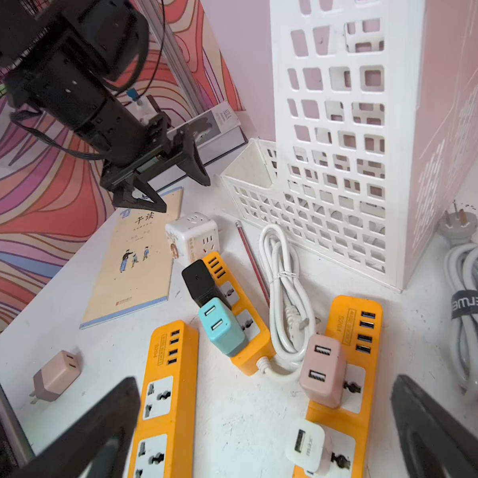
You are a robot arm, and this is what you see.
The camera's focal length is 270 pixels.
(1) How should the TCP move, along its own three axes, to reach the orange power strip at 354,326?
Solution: 83mm right, 98mm down, 135mm forward
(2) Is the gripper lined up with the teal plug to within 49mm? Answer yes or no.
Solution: No
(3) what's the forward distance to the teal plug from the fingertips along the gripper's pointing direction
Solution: About 124mm
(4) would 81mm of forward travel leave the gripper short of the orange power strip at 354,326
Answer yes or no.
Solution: Yes
